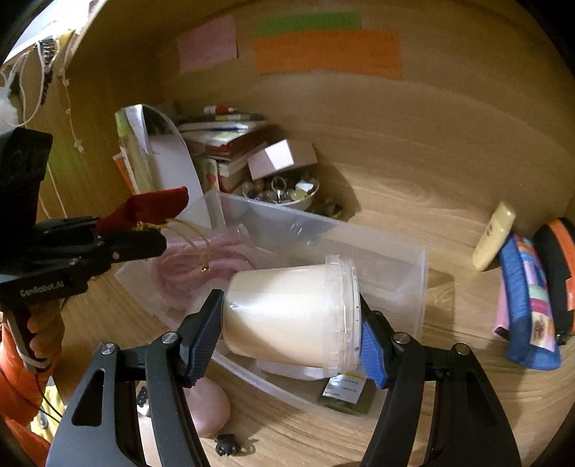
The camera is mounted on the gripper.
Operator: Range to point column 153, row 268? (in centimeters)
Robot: 19.3 cm
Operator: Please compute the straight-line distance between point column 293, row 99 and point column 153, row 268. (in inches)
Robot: 11.1 in
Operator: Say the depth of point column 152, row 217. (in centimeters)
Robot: 13.8 cm
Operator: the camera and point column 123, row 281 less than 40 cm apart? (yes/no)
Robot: yes
